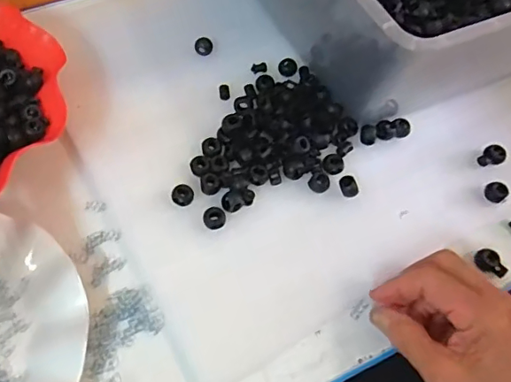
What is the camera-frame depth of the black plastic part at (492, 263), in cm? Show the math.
Edge pixels: (478, 250), (504, 276)
Real size across the line of sight ≈ 2.9 cm
Size in pixels = √((504 − 478)² + (276 − 250)²) = 37 px
Focal length ≈ 510 px
Distance = focal length × real size / size in pixels = 510 × 2.9 / 37 = 40.0 cm
